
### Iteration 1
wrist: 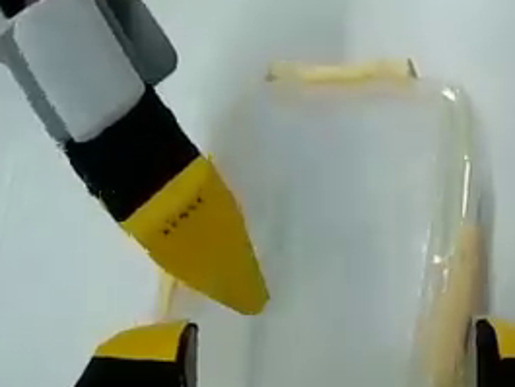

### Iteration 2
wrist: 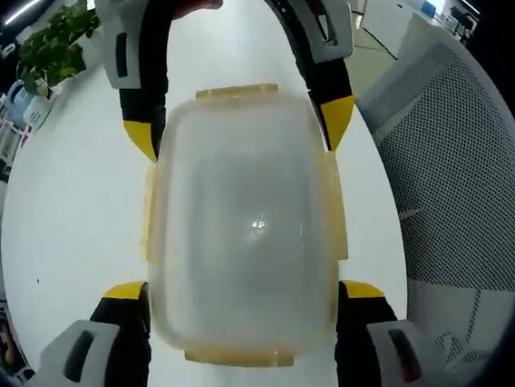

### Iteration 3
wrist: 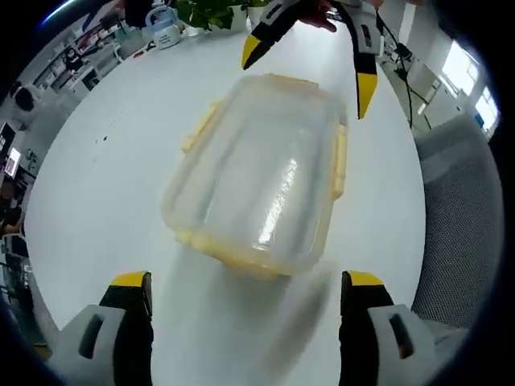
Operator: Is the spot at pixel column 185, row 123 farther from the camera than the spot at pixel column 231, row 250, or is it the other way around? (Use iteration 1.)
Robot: the spot at pixel column 185, row 123
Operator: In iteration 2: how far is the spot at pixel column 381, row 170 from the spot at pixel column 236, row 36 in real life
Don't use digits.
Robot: thirteen inches
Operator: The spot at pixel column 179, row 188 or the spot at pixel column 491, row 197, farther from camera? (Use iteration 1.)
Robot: the spot at pixel column 491, row 197
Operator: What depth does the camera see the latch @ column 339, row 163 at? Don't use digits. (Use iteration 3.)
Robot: four inches
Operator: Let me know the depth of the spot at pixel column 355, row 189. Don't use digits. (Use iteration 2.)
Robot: seven inches
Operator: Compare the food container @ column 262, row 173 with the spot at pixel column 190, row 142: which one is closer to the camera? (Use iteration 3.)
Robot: the spot at pixel column 190, row 142
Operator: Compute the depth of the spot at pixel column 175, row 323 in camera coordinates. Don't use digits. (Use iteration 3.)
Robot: five inches
